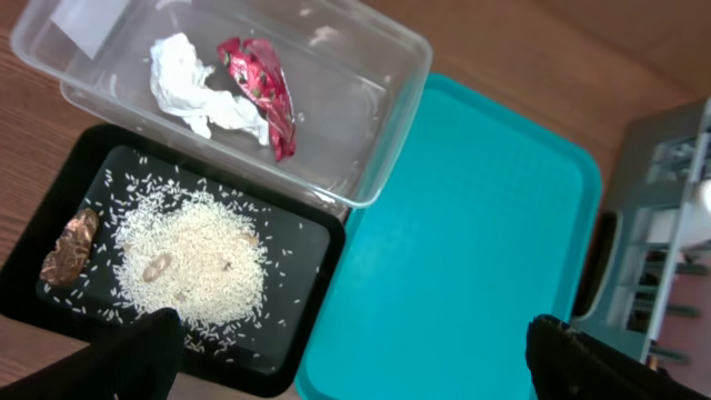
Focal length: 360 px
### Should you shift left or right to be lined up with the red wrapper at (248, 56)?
Left, no doubt.

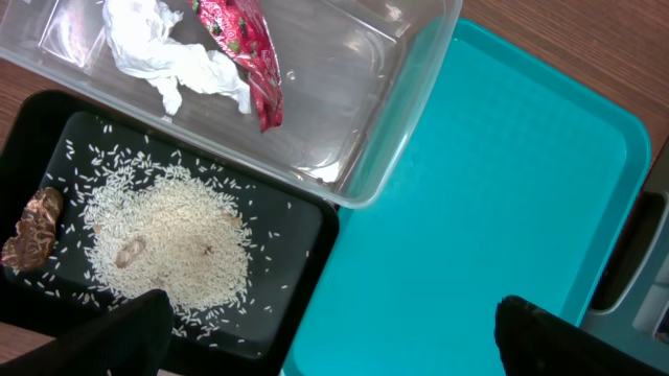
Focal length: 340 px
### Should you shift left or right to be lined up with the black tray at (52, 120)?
Left, no doubt.

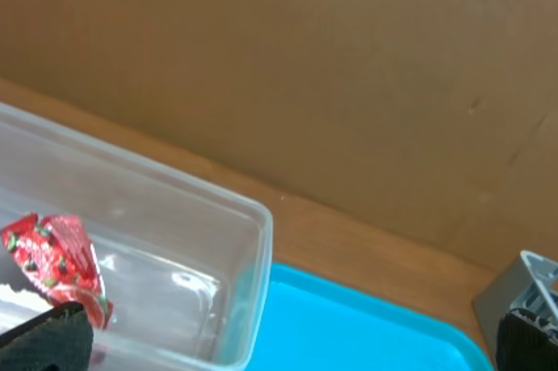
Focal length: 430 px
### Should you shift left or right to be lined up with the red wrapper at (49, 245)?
Left, no doubt.

